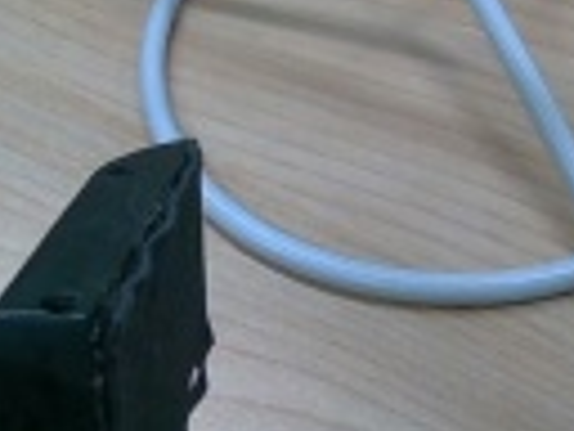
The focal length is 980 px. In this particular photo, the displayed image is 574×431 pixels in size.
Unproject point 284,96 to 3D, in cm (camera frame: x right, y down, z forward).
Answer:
(0.0, -2.5, 20.7)

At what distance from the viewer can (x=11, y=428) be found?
74mm

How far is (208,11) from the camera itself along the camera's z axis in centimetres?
22.5

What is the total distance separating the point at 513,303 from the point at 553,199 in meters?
0.025

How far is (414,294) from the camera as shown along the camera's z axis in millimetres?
172

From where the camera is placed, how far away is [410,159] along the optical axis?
0.193 metres

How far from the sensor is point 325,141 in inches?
7.81

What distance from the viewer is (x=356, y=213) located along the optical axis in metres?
0.187

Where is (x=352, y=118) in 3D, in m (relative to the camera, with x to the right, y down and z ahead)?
(0.014, -0.020, 0.201)

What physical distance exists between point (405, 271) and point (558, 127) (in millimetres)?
38

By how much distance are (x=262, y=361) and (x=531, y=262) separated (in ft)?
0.168

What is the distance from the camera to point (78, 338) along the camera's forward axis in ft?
0.233

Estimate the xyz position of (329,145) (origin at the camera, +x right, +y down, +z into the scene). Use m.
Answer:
(0.009, -0.014, 0.198)

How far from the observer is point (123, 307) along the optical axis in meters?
0.075

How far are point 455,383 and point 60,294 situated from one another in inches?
4.05

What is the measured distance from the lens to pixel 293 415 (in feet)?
0.541
